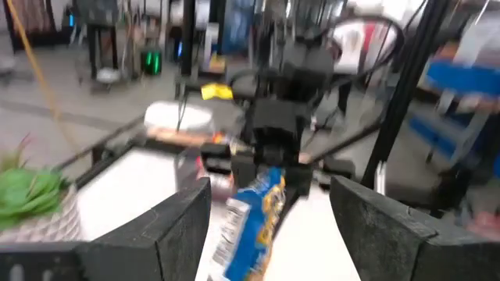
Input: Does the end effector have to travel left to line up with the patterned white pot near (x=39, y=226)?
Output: yes
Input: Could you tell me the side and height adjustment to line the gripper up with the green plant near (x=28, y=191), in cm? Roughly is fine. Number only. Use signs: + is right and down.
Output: [-31, +12]
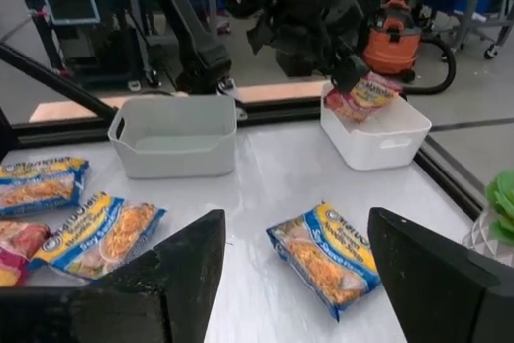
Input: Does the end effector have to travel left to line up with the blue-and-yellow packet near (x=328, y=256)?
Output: no
